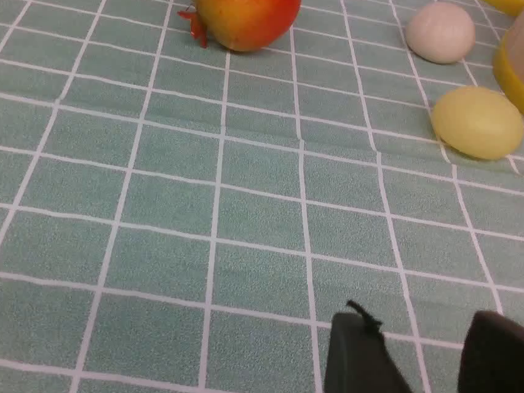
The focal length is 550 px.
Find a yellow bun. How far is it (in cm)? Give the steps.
Location: (478, 123)
Endpoints: (465, 154), (490, 90)
Size in pixels = √((490 − 465)² + (154 − 90)²) = 69 px
Real size ≈ 4.2 cm
Distance = focal length × real size ÷ size in pixels = 550 × 4.2 ÷ 69 = 33.5 cm
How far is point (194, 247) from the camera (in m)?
0.27
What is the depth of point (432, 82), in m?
0.42
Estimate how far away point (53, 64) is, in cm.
35.5
